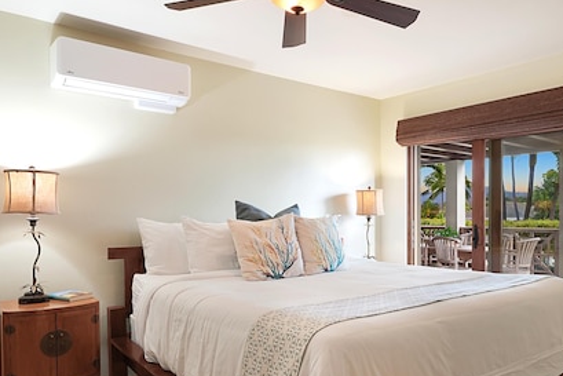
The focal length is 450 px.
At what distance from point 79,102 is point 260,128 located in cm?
140

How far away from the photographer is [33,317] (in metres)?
2.55

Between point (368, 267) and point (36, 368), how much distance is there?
209 cm

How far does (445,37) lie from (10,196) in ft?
9.38

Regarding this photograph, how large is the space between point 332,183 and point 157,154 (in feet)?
5.64

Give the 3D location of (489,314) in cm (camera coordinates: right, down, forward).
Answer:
(90, 55, 182)

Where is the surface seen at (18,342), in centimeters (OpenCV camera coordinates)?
(-136, 82, 251)

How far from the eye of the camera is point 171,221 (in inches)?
139

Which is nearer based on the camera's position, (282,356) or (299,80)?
(282,356)

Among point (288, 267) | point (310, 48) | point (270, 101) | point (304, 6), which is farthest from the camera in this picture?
point (270, 101)

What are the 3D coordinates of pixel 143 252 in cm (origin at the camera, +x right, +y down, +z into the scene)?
(-93, 45, 324)

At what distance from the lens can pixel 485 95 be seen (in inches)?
150

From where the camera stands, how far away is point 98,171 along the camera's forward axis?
328cm

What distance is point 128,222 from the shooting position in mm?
3357

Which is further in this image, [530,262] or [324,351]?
[530,262]

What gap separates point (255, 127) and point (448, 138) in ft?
5.76

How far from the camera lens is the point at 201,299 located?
221 centimetres

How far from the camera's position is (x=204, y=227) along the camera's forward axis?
10.4 ft

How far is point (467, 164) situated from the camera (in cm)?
410

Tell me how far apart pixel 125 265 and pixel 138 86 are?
1.21 meters

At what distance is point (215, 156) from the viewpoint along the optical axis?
3776 millimetres

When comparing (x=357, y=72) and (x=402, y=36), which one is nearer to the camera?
(x=402, y=36)

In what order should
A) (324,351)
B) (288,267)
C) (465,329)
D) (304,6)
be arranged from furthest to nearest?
(288,267) > (304,6) > (465,329) > (324,351)
